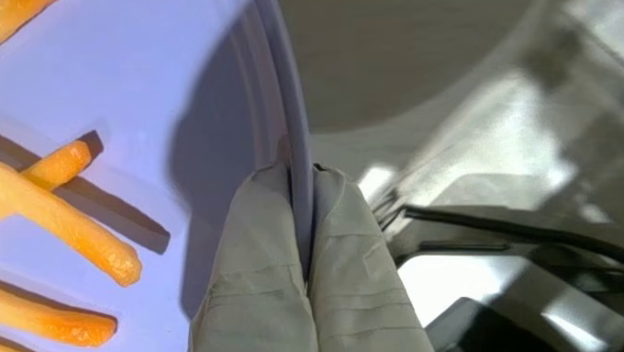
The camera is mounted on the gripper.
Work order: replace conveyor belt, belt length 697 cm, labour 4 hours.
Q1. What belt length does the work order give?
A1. 697 cm

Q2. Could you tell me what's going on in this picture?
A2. A gripper with two grey fingers is pinching the rim of a light purple plate or tray that has orange, fry-like sticks on it, with a blurry grey background to the right.

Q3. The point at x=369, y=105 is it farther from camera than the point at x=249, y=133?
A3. yes

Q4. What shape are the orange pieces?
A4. They are long, thin sticks with blunt ends.

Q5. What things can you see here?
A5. Orange sticks, a purple dish, grey gripper fingers, a black cable-like strip

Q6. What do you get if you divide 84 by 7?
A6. 84 divided by 7 is 12.

